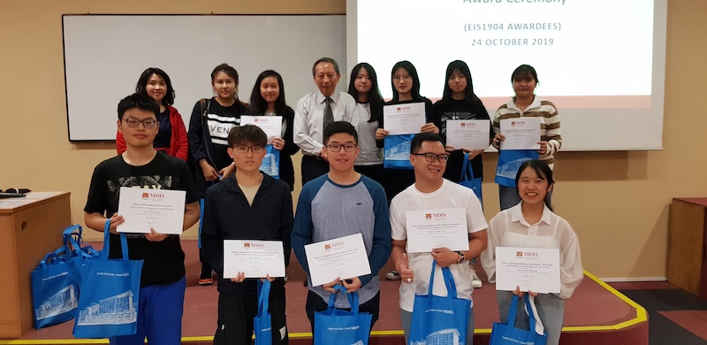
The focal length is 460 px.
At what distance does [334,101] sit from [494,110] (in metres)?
1.84

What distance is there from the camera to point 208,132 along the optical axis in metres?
2.90

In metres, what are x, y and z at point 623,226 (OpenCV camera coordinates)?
(2.62, 0.53, 4.48)

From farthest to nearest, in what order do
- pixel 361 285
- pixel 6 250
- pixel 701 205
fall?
pixel 701 205, pixel 6 250, pixel 361 285

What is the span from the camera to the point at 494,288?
3107 millimetres

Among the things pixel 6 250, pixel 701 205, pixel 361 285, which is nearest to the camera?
pixel 361 285

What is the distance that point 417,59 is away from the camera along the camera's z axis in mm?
4035

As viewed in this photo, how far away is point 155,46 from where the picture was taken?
164 inches

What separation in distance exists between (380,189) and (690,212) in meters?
3.68

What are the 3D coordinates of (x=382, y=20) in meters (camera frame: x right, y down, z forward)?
(0.25, -1.30, 3.97)

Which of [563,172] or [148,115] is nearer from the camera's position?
[148,115]

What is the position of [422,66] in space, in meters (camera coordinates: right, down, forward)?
(0.61, -0.93, 4.05)

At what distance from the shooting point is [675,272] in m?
4.37

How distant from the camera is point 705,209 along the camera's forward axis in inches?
156

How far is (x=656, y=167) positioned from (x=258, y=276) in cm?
419

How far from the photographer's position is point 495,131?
3096 millimetres

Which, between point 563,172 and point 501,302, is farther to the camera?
point 563,172

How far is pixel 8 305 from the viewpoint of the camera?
249 centimetres

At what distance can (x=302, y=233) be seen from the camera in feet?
6.27

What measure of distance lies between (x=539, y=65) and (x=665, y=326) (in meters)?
2.27

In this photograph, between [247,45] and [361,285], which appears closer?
[361,285]

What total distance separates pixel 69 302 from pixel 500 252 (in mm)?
2437

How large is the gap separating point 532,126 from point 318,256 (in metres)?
1.72
